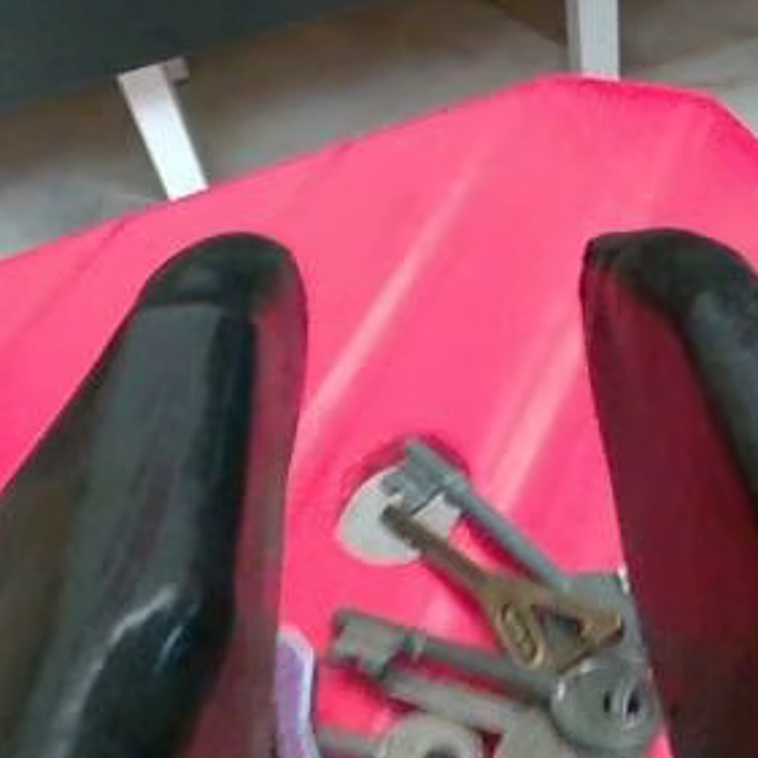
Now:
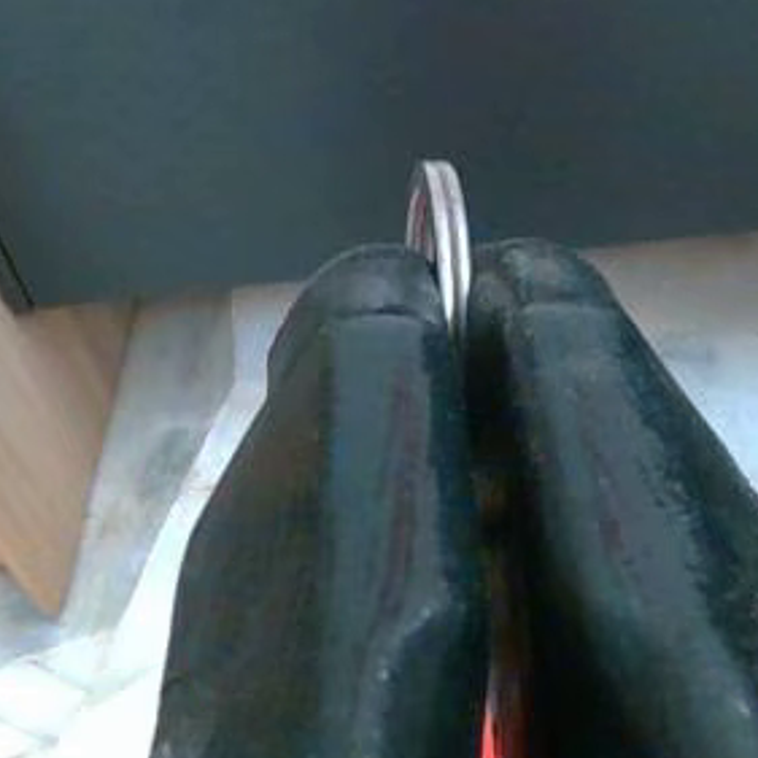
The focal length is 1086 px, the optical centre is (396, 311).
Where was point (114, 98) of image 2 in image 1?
out of view
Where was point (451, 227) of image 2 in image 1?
moved
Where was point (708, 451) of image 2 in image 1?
on the gripper
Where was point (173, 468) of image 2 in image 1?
out of view
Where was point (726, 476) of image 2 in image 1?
on the gripper
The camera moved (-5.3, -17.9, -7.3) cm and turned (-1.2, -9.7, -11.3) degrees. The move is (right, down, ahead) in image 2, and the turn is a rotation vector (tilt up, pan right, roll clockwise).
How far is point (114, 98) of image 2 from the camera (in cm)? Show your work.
Same point in image 1: out of view, so can't triangulate
Depth by eye ≈ 78.8 cm
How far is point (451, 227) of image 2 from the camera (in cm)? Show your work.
Same point in image 1: it moved, so can't triangulate
Depth by eye ≈ 9.2 cm
